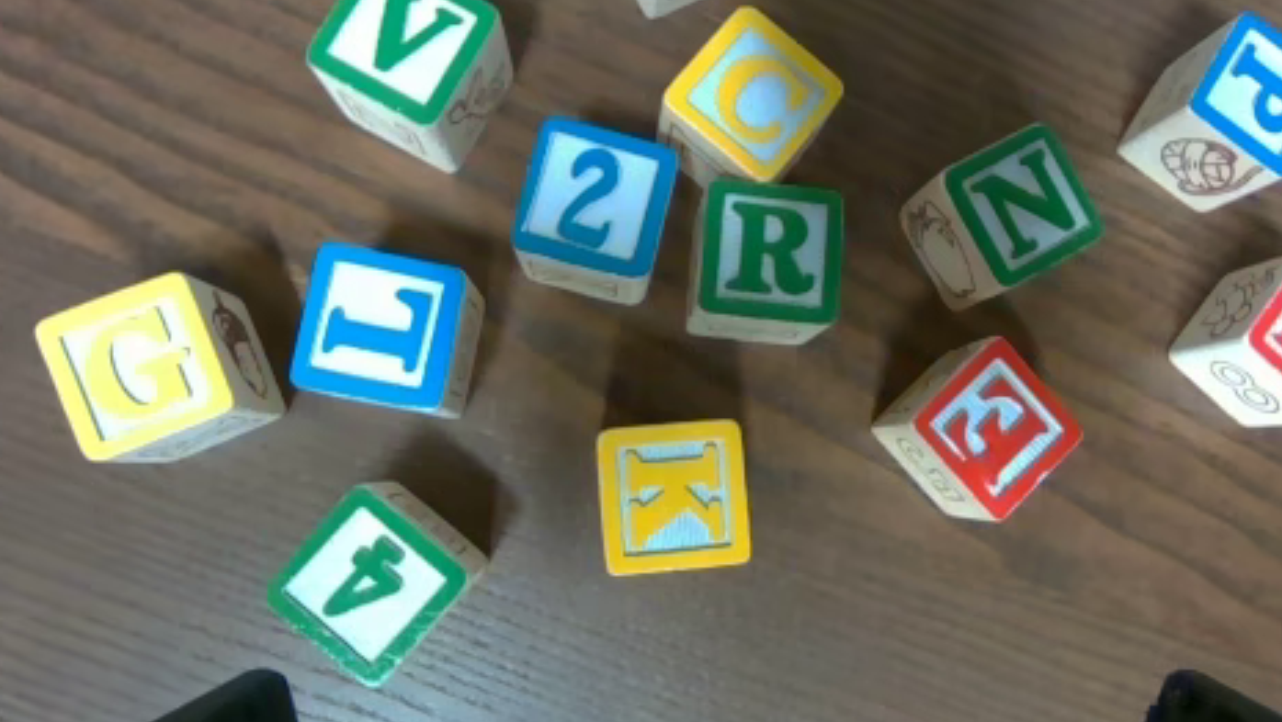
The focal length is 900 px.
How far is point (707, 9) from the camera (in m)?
0.224
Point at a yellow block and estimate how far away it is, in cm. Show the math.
Pixel: (674, 508)
Edges: (667, 424), (679, 570)
Size in the image = sqrt((679 - 667)^2 + (570 - 424)^2) = 146 px
Real size ≈ 3.0 cm
Depth = focal length * real size / size in the image = 900 * 3.0 / 146 = 18.5 cm
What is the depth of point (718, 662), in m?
0.214
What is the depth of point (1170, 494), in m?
0.230
